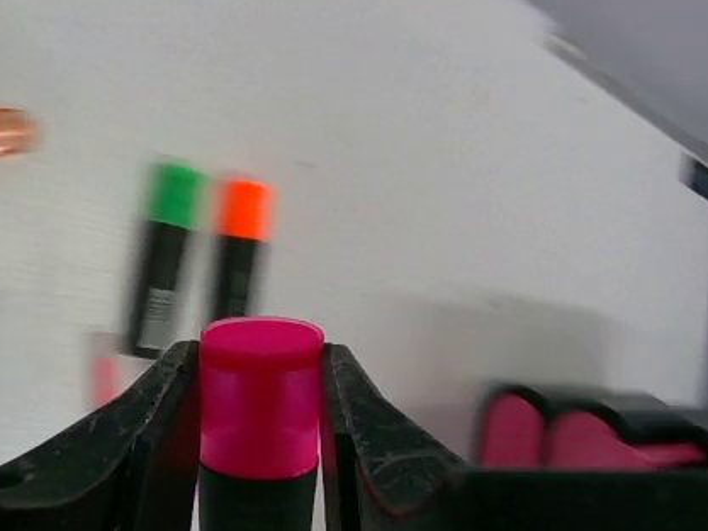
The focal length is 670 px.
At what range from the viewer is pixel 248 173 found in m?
0.401

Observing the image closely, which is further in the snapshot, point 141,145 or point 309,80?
point 309,80

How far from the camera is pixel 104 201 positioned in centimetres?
34.2

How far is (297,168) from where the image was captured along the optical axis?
425 mm

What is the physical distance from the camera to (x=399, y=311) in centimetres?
48.9

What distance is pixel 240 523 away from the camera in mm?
149

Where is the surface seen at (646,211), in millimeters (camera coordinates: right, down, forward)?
(299, -55, 720)

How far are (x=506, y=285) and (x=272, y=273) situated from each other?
0.777 ft

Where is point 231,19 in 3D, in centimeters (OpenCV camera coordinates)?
(-7.2, -14.5, 39.0)

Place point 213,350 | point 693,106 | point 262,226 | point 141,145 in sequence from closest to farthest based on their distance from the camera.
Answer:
point 213,350 → point 141,145 → point 262,226 → point 693,106

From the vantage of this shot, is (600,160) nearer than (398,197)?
No

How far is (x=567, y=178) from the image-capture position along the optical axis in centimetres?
62.5

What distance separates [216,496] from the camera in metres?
0.147

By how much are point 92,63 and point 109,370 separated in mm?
162

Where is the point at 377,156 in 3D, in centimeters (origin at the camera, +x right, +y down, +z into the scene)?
(1.6, -7.5, 47.0)

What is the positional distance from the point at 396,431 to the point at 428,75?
1.450 feet

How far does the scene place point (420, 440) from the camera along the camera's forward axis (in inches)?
3.57

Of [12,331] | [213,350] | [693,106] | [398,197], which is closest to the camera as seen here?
[213,350]

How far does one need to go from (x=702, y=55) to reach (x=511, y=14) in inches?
7.66

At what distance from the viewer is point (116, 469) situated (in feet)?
0.246

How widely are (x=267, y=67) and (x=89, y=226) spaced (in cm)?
14.9

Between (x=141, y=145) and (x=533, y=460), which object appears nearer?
(x=141, y=145)

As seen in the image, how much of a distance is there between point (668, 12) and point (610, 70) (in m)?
0.106
